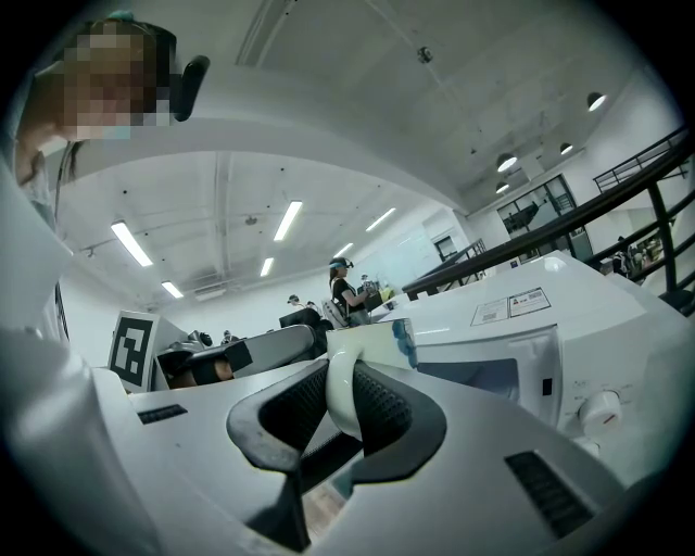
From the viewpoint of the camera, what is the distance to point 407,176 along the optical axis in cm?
182.5

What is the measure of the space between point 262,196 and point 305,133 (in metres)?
2.527

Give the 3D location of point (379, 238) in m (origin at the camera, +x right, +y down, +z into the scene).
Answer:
(1.131, -1.383, 5.589)

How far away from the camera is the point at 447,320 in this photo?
218 mm

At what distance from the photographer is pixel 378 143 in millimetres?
1493

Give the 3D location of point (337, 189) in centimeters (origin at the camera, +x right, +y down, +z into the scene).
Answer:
(-24.3, -215.4, 370.9)

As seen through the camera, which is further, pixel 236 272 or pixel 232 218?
pixel 236 272

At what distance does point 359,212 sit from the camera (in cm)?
503.2

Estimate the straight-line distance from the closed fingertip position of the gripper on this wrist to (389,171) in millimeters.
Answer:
2000

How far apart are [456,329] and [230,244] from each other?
15.420ft

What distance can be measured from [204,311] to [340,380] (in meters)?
5.942

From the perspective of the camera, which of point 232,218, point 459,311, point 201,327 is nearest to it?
point 459,311

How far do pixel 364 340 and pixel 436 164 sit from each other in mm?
4528

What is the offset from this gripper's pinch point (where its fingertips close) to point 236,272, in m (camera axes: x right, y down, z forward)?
(-3.466, -0.236, 4.465)

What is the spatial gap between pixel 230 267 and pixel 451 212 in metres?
6.890

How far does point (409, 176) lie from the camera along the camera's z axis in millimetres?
1841

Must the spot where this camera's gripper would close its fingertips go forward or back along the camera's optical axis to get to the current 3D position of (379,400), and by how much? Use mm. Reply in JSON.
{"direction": "back", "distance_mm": 35}

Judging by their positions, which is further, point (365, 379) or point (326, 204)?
point (326, 204)

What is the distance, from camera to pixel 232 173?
204.3 cm

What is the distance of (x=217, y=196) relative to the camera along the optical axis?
2.090 m

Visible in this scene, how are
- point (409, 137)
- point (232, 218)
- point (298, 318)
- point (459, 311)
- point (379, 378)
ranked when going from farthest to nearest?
point (232, 218)
point (409, 137)
point (298, 318)
point (459, 311)
point (379, 378)

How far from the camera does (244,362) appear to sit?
0.101 meters

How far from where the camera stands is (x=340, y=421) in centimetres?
8.6

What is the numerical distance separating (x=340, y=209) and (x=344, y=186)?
0.878 m

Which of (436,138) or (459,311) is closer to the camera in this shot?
(459,311)

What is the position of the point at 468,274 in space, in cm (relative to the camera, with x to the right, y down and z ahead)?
(66.5, -2.0, 78.1)

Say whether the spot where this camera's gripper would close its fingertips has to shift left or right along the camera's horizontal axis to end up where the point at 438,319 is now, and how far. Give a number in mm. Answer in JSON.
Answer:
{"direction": "right", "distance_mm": 155}
